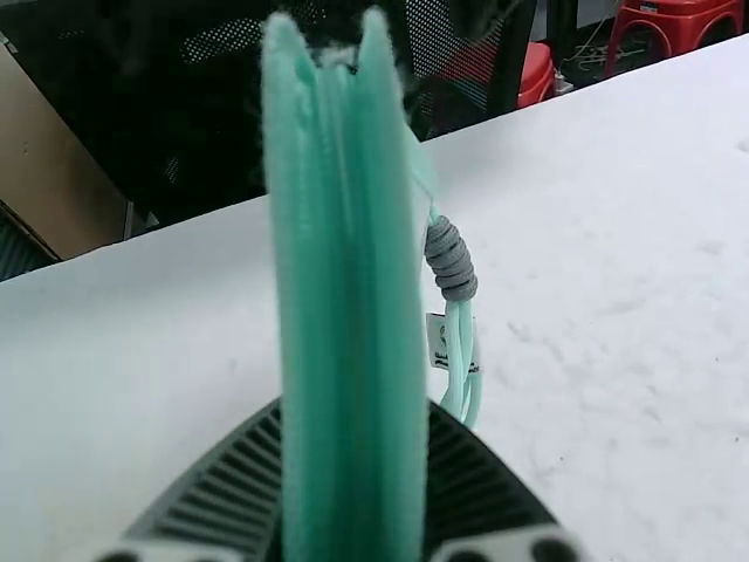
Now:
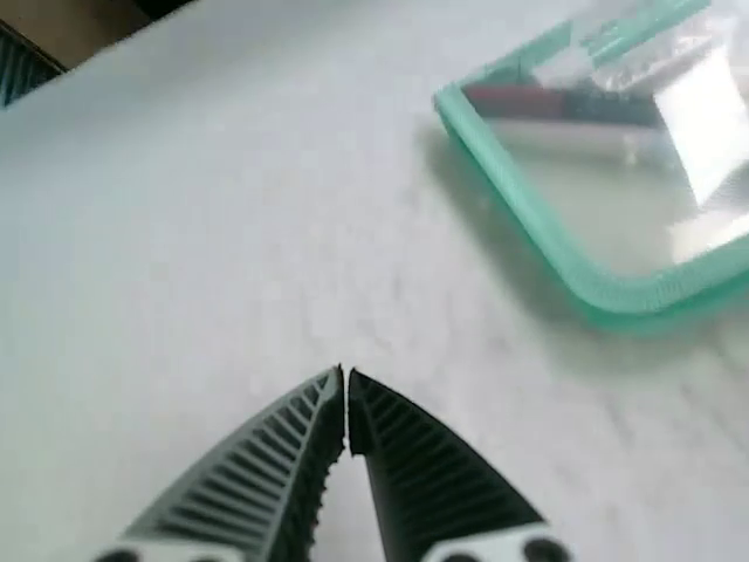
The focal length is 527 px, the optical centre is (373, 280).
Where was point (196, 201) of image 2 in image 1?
[167, 393]
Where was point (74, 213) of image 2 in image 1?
[49, 391]
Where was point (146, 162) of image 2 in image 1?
[126, 352]
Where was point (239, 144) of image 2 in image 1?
[212, 347]
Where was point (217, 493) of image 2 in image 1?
on the gripper
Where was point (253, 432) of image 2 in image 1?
on the gripper
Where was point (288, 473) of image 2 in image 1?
on the gripper
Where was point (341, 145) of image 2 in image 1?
hidden
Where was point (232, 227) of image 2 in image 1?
[198, 419]
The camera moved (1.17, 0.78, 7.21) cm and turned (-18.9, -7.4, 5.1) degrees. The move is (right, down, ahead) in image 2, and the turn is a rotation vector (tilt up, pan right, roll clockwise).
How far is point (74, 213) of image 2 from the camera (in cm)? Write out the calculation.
Match in image 1: (49, 391)
Lens distortion: small
With the camera's turn undone = (49, 391) rotated by (18.9, 7.4, -5.1) degrees = (145, 237)
Shift in x = 145 - 74 = 71 px
Pixels from centre = 145 - 373 = -228 px
Depth = (focal length * move right - pixels from centre * move ahead) / shift = (527 * 1.17 - (-228) * 7.21) / 71 = (616.59 - (-1643.88)) / 71 = 2260.47 / 71 = 31.8 cm
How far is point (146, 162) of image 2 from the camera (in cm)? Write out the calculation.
Match in image 1: (126, 352)
Lens distortion: small
With the camera's turn undone = (126, 352) rotated by (18.9, 7.4, -5.1) degrees = (204, 195)
Shift in x = 204 - 146 = 58 px
Pixels from centre = 204 - 373 = -169 px
Depth = (focal length * move right - pixels from centre * move ahead) / shift = (527 * 1.17 - (-169) * 7.21) / 58 = (616.59 - (-1218.49)) / 58 = 1835.08 / 58 = 31.6 cm
